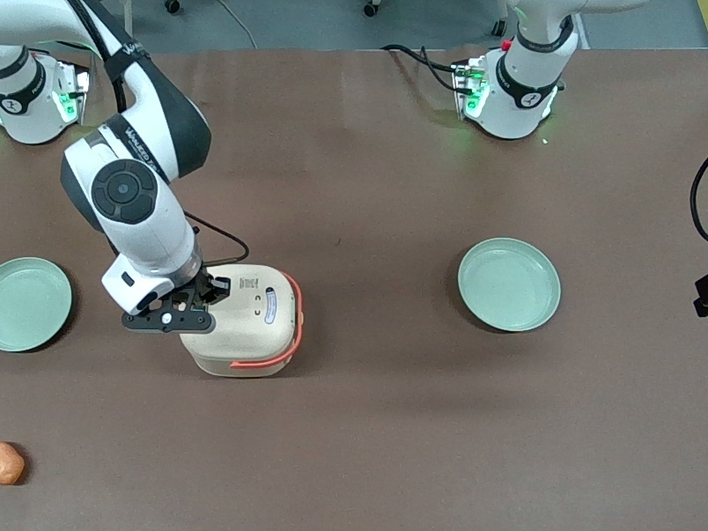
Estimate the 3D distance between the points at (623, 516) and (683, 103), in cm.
94.3
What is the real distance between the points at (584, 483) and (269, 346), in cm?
60.9
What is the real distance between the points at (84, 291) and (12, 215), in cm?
25.3
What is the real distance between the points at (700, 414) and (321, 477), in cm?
69.9
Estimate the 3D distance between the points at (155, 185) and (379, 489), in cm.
68.5
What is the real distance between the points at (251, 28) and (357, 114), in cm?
139.5
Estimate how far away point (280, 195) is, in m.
1.232
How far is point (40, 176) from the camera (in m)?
1.259
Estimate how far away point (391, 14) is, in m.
2.481
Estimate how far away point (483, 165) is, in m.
1.253
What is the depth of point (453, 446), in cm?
104.3
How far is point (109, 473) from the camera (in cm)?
104.0
